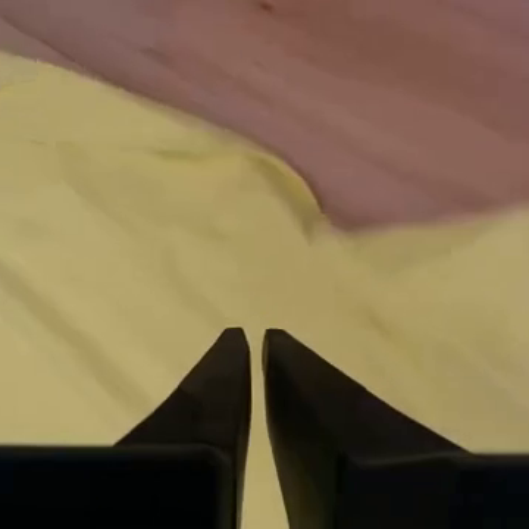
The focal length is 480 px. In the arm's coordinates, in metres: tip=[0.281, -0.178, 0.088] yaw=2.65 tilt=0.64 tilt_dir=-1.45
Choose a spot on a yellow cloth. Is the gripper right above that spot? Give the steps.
Yellow cloth: at (11, 235)
Where the gripper would land: (323, 344)
Error right in the image ≈ -0.171 m
Error up in the image ≈ 0.059 m
Image right, in the arm's axes = (cos(yaw), sin(yaw)) = (cos(2.65), sin(2.65)) = (-0.882, 0.472)
Image up, in the arm's axes = (-sin(yaw), cos(yaw)) = (-0.472, -0.882)
Move = error right × image right + error up × image up = -0.171 × (-0.882, 0.472) + 0.059 × (-0.472, -0.882) = (0.123, -0.133) m
Target = tip + move = (0.281, -0.178) + (0.123, -0.133) = (0.404, -0.311) m
Distance to move = √(0.123² + (-0.133)²) = 0.181 m
Lined up (within 0.02 m)? 0.181 ≥ 0.02, so no
